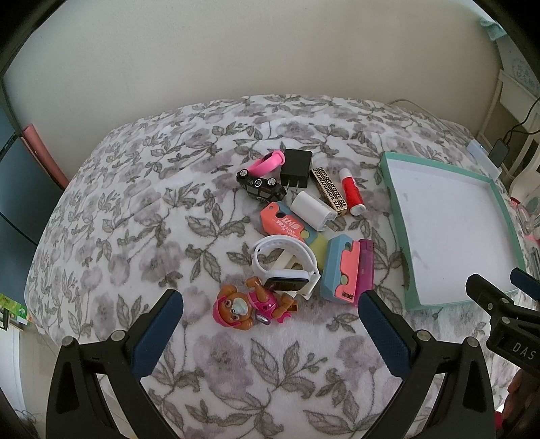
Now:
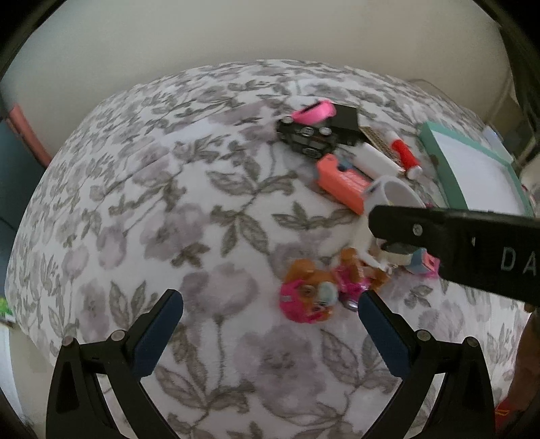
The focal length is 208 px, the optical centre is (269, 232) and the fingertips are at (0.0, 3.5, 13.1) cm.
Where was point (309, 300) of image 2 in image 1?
[228, 310]
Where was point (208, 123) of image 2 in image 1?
[191, 172]
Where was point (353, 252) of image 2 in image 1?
[256, 280]
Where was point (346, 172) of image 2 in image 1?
[283, 218]
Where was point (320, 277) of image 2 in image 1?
[236, 295]
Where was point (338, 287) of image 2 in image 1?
[250, 303]
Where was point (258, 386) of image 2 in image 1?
[206, 373]
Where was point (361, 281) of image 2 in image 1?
[267, 300]
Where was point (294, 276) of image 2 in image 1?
[222, 294]
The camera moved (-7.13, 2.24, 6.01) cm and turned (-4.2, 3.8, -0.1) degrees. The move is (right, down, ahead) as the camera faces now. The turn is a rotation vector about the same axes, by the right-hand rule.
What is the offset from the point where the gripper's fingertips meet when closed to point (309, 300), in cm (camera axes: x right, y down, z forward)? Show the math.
Match in image 1: (228, 310)
Lens distortion: small
Without the rotation = (228, 310) rotated by (4.2, -3.8, 0.1) degrees = (215, 294)
Shift in x = 215 - 309 = -94 px
Pixels from centre = 215 - 269 = -54 px
Depth = (focal length × move right - pixels from centre × move ahead) / shift = (208 × (-7.13) - (-54) × 6.01) / (-94) = (-1483.04 - (-324.54)) / (-94) = -1158.5 / (-94) = 12.3 cm
Right of the camera ≈ 2.5 cm
Down from the camera ≈ 4.2 cm
Offset = (right, down, depth) - fingertips = (2.5, 4.2, 12.3) - (0.0, 3.5, 13.1) = (2.5, 0.7, -0.8) cm
If I closed now, would that point be between the fingertips? maybe
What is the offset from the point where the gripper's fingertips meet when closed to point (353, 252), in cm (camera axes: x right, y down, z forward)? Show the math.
Match in image 1: (256, 280)
Lens distortion: small
Without the rotation = (256, 280) rotated by (4.2, -3.8, 0.1) degrees = (242, 264)
Shift in x = 242 - 353 = -111 px
Pixels from centre = 242 - 269 = -27 px
Depth = (focal length × move right - pixels from centre × move ahead) / shift = (208 × (-7.13) - (-27) × 6.01) / (-111) = (-1483.04 - (-162.27)) / (-111) = -1320.77 / (-111) = 11.9 cm
Right of the camera ≈ 5.2 cm
Down from the camera ≈ 1.2 cm
Offset = (right, down, depth) - fingertips = (5.2, 1.2, 11.9) - (0.0, 3.5, 13.1) = (5.2, -2.3, -1.2) cm
If I closed now, would that point be between the fingertips? no
